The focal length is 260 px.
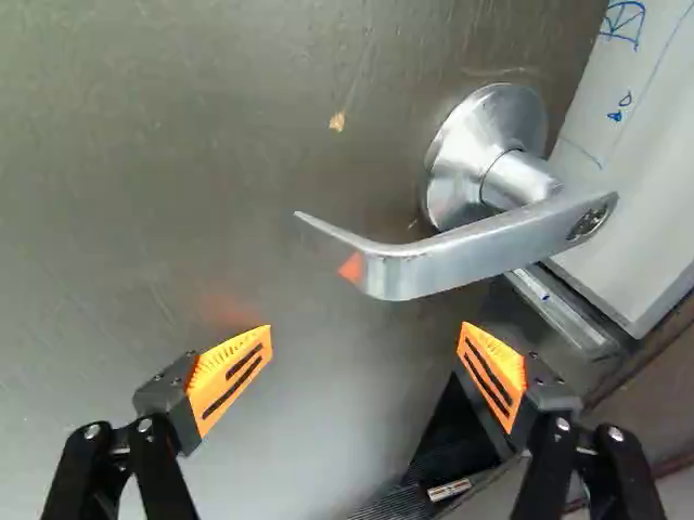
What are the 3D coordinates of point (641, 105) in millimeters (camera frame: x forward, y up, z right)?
(378, 254, 438)

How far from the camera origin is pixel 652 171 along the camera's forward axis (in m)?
0.383

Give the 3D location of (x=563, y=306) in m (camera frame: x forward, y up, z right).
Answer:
(0.509, -0.071, 0.411)

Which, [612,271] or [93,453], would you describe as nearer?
[93,453]

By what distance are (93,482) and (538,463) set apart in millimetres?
150

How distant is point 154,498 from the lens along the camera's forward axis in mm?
79

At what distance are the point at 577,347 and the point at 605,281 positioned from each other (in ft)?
0.430

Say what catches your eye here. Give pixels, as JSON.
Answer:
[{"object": "lever handle", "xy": [466, 257]}, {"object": "door", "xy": [218, 142]}]

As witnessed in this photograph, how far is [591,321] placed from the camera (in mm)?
472

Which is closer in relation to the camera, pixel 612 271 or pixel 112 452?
pixel 112 452

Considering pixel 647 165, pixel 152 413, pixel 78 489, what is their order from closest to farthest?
pixel 78 489
pixel 152 413
pixel 647 165

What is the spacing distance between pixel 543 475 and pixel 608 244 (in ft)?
1.779

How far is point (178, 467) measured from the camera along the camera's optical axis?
88 millimetres

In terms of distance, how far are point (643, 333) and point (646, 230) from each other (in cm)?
17.2

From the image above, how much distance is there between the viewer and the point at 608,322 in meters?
0.459

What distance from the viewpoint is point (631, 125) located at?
0.393m

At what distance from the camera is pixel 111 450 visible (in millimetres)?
94

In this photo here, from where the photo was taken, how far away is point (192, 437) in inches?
4.45
